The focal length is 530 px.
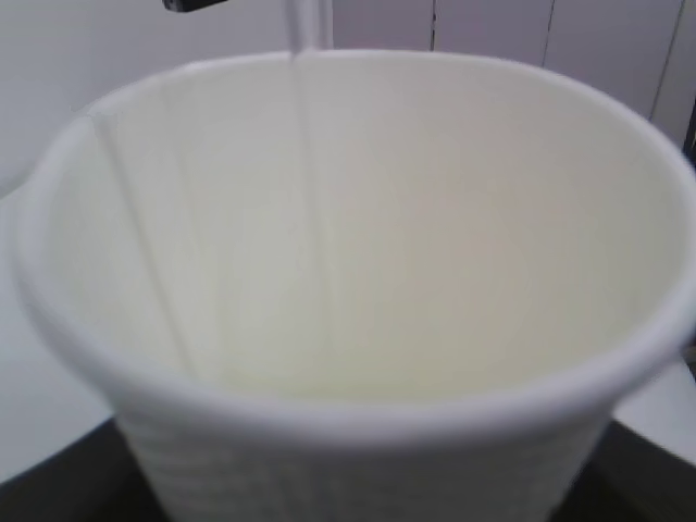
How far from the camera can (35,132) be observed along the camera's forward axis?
596 millimetres

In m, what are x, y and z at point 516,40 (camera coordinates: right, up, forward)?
(0.646, 0.779, 2.071)

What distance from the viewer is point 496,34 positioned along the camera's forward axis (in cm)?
204.8

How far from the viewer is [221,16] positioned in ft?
2.726

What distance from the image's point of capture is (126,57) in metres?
0.680

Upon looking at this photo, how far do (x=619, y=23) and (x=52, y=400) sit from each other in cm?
231.5

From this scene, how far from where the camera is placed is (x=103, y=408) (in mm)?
310

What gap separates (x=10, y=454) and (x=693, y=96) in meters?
2.642

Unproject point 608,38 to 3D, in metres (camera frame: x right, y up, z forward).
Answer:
(1.005, 0.791, 2.085)

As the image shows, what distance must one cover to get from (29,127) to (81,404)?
40.0cm

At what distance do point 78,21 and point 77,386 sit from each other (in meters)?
0.461

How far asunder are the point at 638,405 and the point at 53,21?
0.646m

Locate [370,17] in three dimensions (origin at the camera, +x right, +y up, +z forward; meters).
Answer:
(0.080, 0.809, 1.931)

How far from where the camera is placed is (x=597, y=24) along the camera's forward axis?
2.054 metres

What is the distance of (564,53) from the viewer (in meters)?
2.110

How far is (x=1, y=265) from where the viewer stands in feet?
1.431

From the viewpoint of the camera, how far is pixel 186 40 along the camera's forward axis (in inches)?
30.38

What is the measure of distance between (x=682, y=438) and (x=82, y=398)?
0.335 meters
